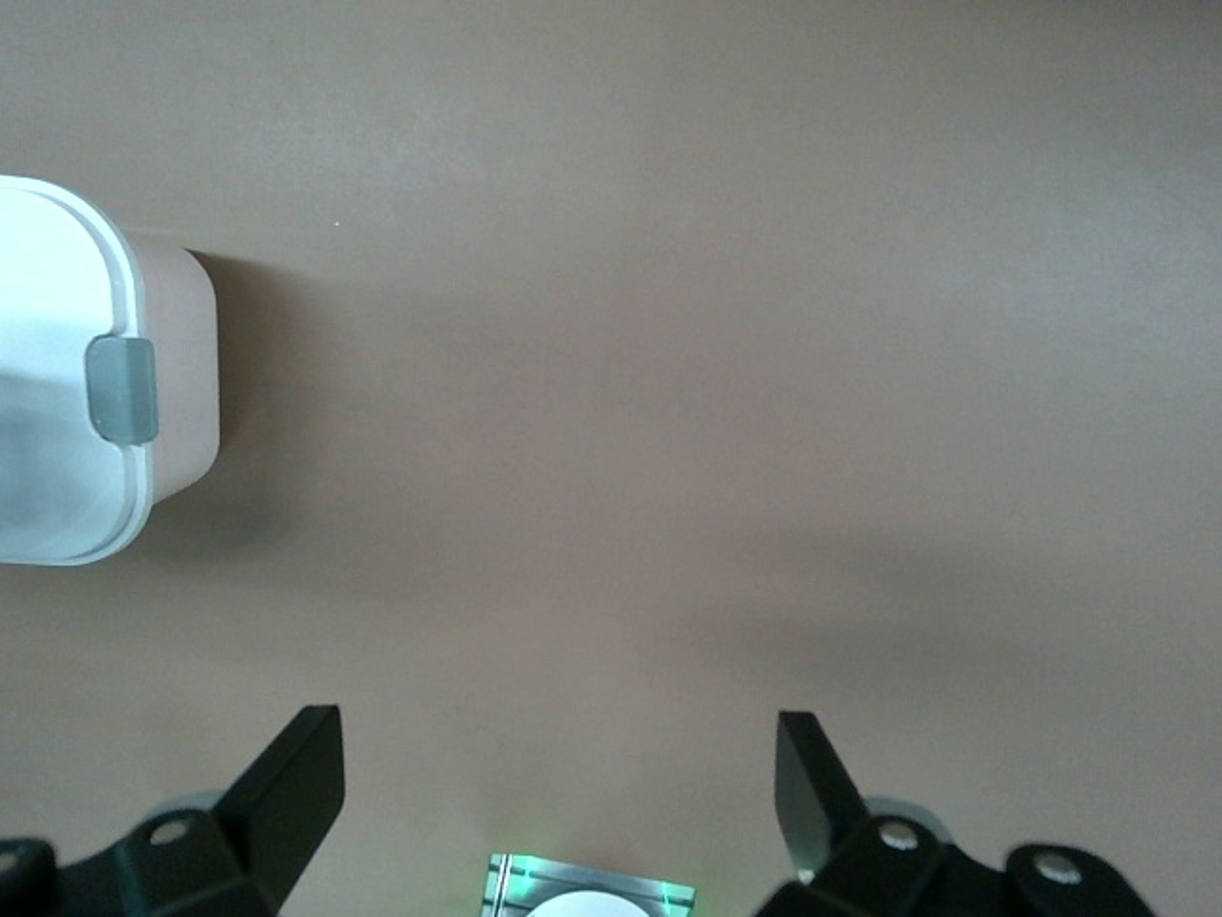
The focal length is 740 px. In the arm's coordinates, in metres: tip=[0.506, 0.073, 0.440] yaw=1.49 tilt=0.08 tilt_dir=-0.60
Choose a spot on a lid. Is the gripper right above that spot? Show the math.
Lid: pixel (79, 390)
Where the gripper would land: (618, 435)
Offset right in the picture ≈ -0.319 m
Offset up in the picture ≈ 0.052 m
Picture right, in the arm's axes = (cos(yaw), sin(yaw)) = (cos(1.49), sin(1.49)) = (0.081, 0.997)
Picture up, in the arm's axes = (-sin(yaw), cos(yaw)) = (-0.997, 0.081)
Move = offset right * picture right + offset up * picture up = -0.319 * (0.081, 0.997) + 0.052 * (-0.997, 0.081) = (-0.078, -0.314) m
New position = tip + move = (0.506, 0.073) + (-0.078, -0.314) = (0.428, -0.241) m
Distance to move = sqrt((-0.078)^2 + (-0.314)^2) = 0.324 m
Lined up (within 0.02 m)? 0.324 >= 0.02, so no
